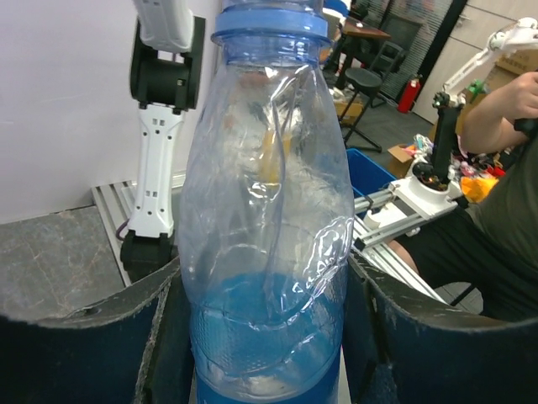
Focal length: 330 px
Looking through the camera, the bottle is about 8.5 cm away.
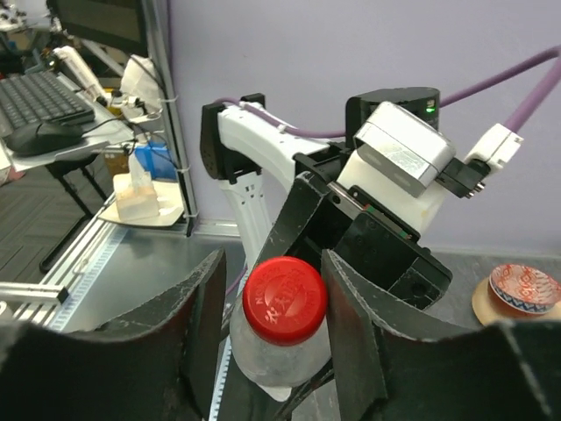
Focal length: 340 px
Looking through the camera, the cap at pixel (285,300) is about 12.2 cm away.
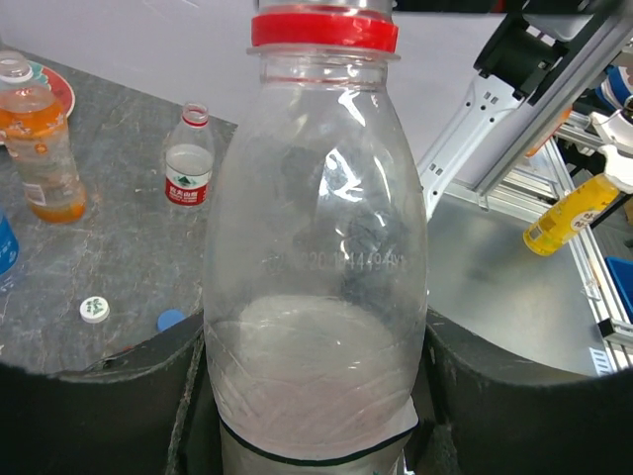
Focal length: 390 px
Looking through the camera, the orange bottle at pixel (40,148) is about 41.1 cm away.
